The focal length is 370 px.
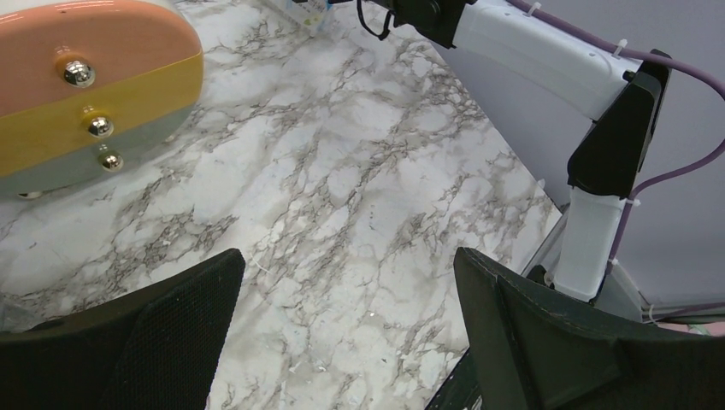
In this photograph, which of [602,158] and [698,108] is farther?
[698,108]

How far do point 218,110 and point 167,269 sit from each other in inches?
9.28

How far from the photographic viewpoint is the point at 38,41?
0.802 feet

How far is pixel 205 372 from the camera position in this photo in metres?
0.114

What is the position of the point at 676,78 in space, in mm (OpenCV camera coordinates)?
(495, -210, 585)

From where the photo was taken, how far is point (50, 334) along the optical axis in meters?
0.065

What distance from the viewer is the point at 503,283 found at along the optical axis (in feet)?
0.340

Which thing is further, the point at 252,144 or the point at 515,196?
the point at 515,196

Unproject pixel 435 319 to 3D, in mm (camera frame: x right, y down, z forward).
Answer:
(109, 173, 582)

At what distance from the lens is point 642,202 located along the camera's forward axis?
0.724m

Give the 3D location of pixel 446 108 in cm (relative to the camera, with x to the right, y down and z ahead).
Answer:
(16.3, -20.6, 74.7)

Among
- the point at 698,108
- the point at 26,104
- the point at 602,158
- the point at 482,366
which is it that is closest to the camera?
the point at 482,366

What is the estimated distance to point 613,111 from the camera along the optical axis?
1.153 ft

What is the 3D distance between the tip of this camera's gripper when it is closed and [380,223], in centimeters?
44.6

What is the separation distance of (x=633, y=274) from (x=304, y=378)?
2.506ft

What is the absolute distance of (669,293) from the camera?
31.06 inches

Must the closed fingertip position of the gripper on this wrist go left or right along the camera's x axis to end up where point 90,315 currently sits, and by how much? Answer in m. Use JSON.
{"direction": "left", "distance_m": 0.054}

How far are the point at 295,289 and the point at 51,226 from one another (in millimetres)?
286

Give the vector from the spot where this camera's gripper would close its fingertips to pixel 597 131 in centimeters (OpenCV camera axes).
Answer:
(24.0, -9.7, 22.1)

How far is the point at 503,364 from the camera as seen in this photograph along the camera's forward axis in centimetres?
10.1

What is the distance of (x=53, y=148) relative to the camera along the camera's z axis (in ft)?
1.088

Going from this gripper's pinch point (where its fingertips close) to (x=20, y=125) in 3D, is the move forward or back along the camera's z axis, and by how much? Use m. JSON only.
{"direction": "forward", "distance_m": 0.139}

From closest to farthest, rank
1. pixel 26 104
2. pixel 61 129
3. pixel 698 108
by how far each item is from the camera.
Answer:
pixel 26 104
pixel 61 129
pixel 698 108

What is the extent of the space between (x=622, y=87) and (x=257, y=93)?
18.59 inches

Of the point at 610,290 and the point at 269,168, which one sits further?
the point at 610,290

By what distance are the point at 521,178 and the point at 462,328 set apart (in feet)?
1.183

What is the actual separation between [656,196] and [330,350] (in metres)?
0.671
